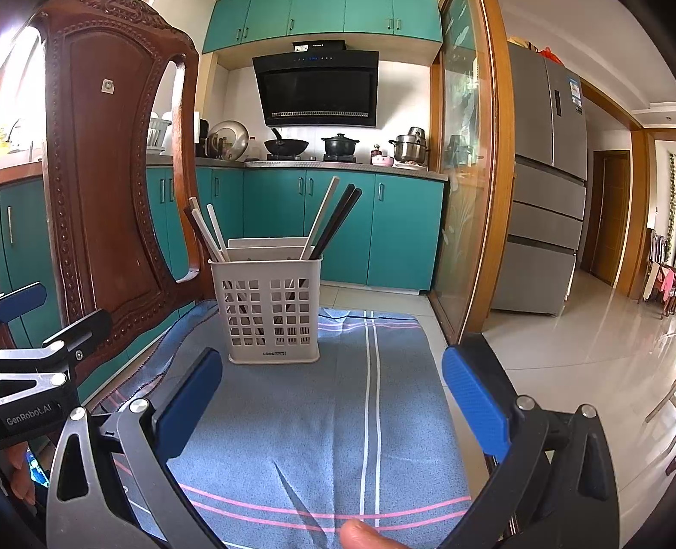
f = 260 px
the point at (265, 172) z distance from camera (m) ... 1.53
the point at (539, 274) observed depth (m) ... 1.36
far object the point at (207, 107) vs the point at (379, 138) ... point at (379, 138)
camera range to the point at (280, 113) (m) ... 1.74
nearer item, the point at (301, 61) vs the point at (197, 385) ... point at (197, 385)
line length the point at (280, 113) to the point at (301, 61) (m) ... 0.47
